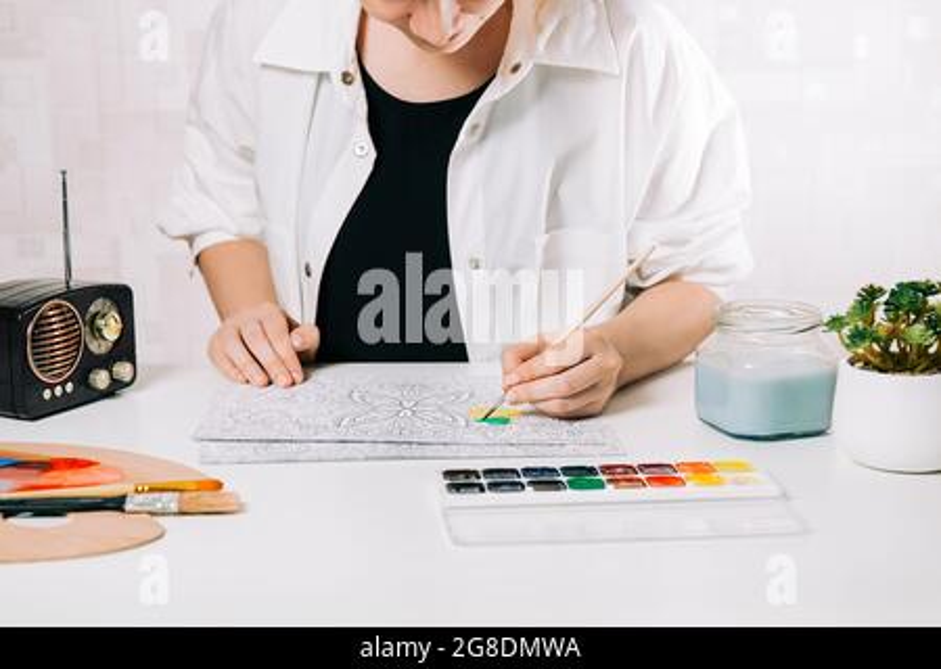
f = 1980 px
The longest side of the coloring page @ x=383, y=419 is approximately 0.29 m.
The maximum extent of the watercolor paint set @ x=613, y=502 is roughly 0.21 m.
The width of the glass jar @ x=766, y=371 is 0.09 m.
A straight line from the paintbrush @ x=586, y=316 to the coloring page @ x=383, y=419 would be 0.16 m long.
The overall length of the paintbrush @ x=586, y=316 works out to 0.18 m.
